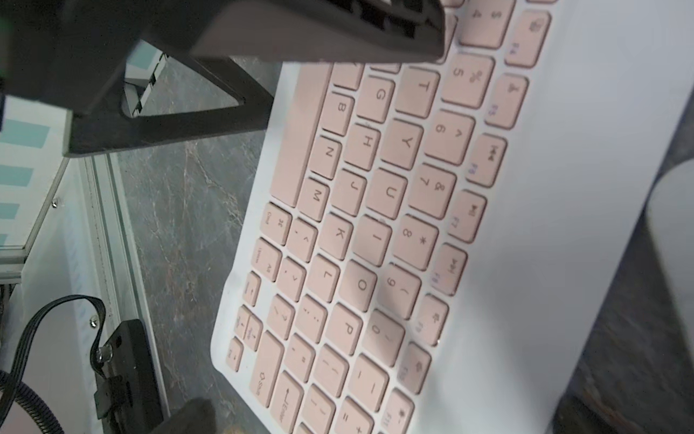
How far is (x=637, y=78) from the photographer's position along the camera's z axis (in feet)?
0.279

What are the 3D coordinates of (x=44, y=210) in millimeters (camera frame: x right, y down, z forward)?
(-326, -6, 431)

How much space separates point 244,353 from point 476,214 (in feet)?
0.426

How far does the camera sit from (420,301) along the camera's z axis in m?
0.119

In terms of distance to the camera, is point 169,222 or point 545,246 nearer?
point 545,246

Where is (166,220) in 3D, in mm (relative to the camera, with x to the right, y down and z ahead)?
(-116, 2, 250)

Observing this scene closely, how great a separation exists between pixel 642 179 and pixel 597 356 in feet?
0.143

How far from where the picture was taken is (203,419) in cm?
9.7

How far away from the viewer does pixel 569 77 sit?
0.312 ft

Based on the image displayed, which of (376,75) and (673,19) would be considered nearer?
(673,19)

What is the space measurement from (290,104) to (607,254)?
134mm

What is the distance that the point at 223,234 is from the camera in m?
0.205

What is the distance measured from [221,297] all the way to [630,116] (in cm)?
19.3

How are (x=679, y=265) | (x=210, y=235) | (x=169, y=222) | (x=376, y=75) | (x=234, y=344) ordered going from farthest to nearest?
(x=169, y=222) → (x=210, y=235) → (x=234, y=344) → (x=376, y=75) → (x=679, y=265)

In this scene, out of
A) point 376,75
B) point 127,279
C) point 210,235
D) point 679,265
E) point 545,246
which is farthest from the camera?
point 127,279

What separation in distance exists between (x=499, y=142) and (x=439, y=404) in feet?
0.264

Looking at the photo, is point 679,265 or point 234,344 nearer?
point 679,265

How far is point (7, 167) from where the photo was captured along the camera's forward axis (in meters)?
0.385

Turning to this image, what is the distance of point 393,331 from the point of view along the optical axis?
0.125m

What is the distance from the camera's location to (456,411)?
112mm

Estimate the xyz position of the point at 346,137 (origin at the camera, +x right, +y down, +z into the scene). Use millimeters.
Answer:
(1, -29, 144)

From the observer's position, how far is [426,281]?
118 millimetres

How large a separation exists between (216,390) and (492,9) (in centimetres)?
20.7
